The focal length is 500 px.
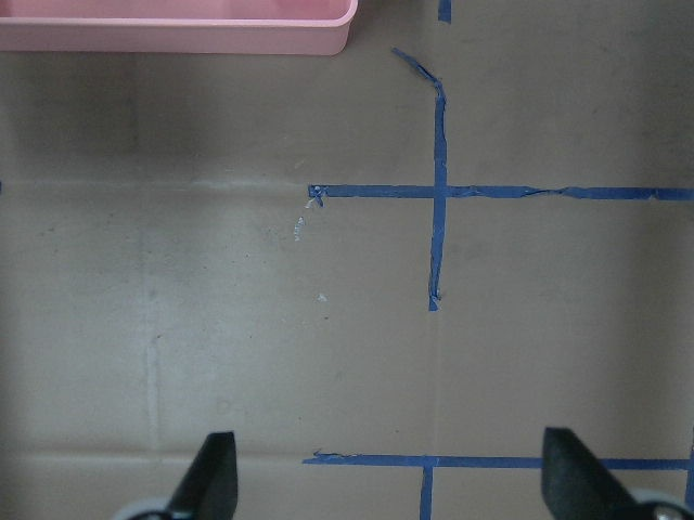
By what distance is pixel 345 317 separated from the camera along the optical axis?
1.428 ft

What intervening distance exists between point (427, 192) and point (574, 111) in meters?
0.135

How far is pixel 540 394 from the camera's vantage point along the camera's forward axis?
0.441m

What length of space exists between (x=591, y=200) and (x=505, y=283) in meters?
0.097

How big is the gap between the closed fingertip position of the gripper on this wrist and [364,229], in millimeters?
278

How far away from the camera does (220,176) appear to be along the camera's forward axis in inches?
16.61

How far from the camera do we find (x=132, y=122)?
1.371 feet

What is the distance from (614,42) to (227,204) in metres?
0.341

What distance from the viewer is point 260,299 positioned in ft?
1.427

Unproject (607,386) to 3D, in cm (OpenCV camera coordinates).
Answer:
(22.6, 11.0, 43.9)

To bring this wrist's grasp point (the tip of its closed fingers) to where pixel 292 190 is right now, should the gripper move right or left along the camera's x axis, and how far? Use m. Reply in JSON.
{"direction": "left", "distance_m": 0.059}

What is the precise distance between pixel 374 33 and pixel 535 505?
433 millimetres

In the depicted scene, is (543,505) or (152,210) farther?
(543,505)

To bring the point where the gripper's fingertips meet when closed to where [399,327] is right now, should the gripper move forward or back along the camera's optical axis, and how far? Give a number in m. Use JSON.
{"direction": "forward", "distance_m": 0.276}

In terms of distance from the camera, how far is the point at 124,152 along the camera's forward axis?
0.421 m

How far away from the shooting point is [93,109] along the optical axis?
417mm

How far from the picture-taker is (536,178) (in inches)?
16.42

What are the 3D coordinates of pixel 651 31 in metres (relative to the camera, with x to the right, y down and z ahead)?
(0.241, -0.183, 0.400)

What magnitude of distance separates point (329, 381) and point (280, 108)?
23.6 centimetres

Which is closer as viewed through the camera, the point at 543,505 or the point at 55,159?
the point at 55,159

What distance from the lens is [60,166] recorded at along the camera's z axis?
424 mm

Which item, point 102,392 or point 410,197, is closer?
point 410,197

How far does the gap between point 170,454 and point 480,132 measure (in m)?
0.391

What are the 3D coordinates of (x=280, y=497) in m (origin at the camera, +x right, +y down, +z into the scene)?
(-0.063, 0.216, 0.458)

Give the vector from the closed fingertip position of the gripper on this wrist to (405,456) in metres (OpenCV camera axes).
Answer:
(0.038, 0.118, 0.291)
